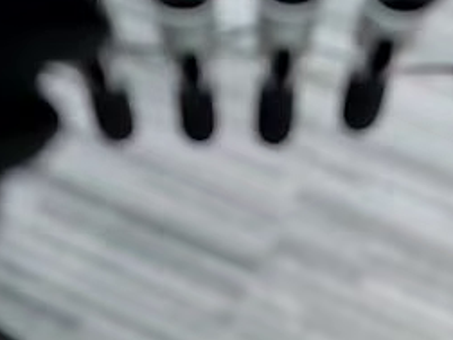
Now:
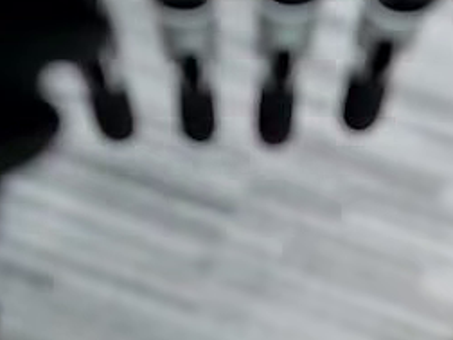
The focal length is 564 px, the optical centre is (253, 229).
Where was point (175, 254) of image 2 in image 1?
[197, 306]
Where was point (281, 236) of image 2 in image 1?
[301, 297]
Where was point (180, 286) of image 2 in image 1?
[200, 338]
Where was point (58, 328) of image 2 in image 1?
out of view
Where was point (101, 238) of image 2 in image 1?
[129, 284]
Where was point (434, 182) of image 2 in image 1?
out of view
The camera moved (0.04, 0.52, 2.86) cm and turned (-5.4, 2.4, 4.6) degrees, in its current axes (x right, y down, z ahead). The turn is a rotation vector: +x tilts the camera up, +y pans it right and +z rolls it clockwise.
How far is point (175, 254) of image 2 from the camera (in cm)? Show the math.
Match in image 1: (197, 306)
Lens distortion: small
With the camera's turn undone = (197, 306) rotated by (5.4, -2.4, -4.6) degrees = (178, 258)
Disparity in y = 258 − 254 = 4 px, too small to triangulate
Depth by eye ≈ 62.8 cm
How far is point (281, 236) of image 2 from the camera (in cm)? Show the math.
Match in image 1: (301, 297)
Lens distortion: small
With the camera's turn undone = (301, 297) rotated by (5.4, -2.4, -4.6) degrees = (280, 240)
Disparity in y = 240 − 236 = 4 px, too small to triangulate
Depth by eye ≈ 64.2 cm
